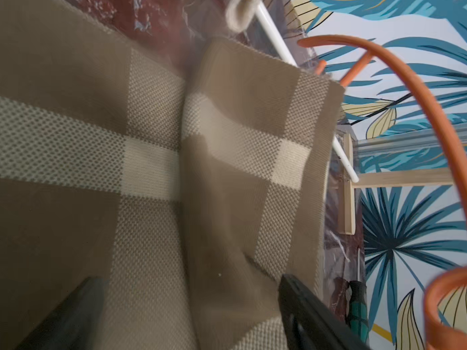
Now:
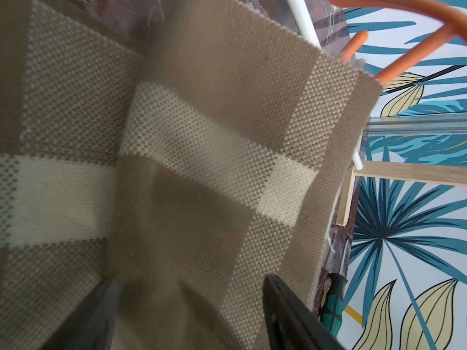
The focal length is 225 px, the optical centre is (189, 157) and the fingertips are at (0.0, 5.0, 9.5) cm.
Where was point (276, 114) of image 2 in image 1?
[277, 112]
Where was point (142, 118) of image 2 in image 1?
[196, 113]
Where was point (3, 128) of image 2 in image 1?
[118, 118]
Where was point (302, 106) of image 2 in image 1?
[294, 105]
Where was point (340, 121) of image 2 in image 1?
[321, 114]
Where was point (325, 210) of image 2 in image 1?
[320, 178]
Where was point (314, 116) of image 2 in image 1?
[303, 111]
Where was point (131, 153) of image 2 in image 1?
[190, 135]
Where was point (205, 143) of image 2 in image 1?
[230, 136]
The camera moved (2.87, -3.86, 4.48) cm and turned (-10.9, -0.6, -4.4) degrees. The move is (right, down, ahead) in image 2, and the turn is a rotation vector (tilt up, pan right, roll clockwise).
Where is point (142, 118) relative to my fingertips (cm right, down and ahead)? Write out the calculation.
Match in image 1: (196, 113)
Lens distortion: small
Without the rotation = (196, 113) rotated by (10.9, 0.6, 4.4) degrees = (204, 67)
Disparity in x = 204 - 142 = 62 px
Pixels from centre = 204 - 189 = 15 px
Depth = (focal length · move right - pixels from centre · move ahead) / disparity = (225 · 2.87 - 15 · 4.48) / 62 = (645.75 - 67.2) / 62 = 578.55 / 62 = 9.3 cm
Right of the camera = (x - centre x) · depth / focal length = (142 - 189) · 9.3 / 225 = -1.9 cm
Down from the camera = (y - centre y) · depth / focal length = (118 - 157) · 9.3 / 225 = -1.6 cm
Offset = (right, down, depth) - fingertips = (-1.9, -1.6, 9.3) - (0.0, 5.0, 9.5) = (-1.9, -6.6, -0.2) cm
Would closing now pinch that exact spot? no
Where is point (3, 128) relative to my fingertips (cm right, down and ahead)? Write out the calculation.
Match in image 1: (118, 118)
Lens distortion: small
Without the rotation = (118, 118) rotated by (10.9, 0.6, 4.4) degrees = (122, 66)
Disparity in x = 122 - 3 = 119 px
Pixels from centre = 122 - 189 = -67 px
Depth = (focal length · move right - pixels from centre · move ahead) / disparity = (225 · 2.87 - (-67) · 4.48) / 119 = (645.75 - (-300.16)) / 119 = 945.91 / 119 = 7.9 cm
Right of the camera = (x - centre x) · depth / focal length = (3 - 189) · 7.9 / 225 = -6.5 cm
Down from the camera = (y - centre y) · depth / focal length = (128 - 157) · 7.9 / 225 = -1.0 cm
Offset = (right, down, depth) - fingertips = (-6.5, -1.0, 7.9) - (0.0, 5.0, 9.5) = (-6.5, -6.0, -1.6) cm
Would closing now pinch that exact spot? no
